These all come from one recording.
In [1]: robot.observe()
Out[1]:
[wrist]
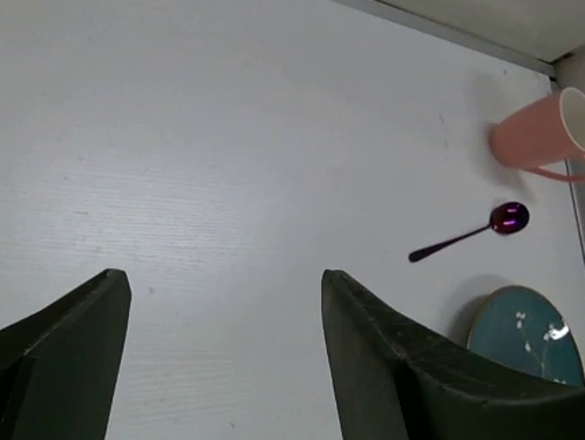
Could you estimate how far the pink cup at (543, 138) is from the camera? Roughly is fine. 0.67 meters
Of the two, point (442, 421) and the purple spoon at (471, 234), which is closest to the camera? point (442, 421)
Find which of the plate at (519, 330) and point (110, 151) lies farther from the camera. the plate at (519, 330)
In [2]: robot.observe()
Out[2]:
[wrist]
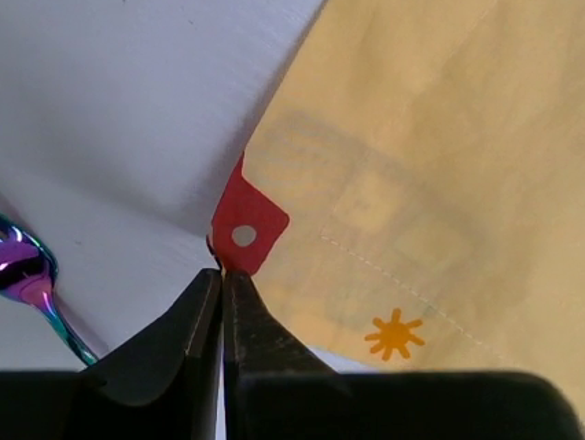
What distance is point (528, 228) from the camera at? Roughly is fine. 0.16 meters
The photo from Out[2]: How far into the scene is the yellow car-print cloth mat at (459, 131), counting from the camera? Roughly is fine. 0.15 meters
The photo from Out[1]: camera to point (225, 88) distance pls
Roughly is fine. 0.51 meters
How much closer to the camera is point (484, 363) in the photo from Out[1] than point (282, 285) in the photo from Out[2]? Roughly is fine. 0.08 meters
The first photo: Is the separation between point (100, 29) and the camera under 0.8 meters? yes
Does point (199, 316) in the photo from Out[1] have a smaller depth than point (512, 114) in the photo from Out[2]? no
